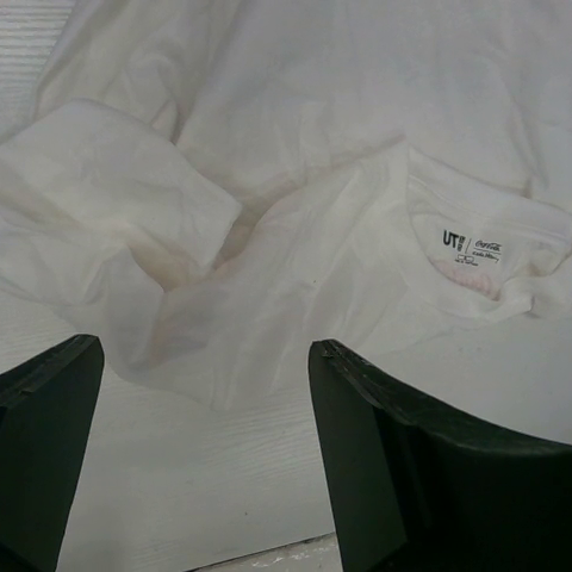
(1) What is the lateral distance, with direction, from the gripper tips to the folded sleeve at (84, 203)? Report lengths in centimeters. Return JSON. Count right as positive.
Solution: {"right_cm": -6.6}
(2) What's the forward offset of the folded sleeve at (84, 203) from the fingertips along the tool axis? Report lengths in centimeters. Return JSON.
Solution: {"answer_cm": 10.7}
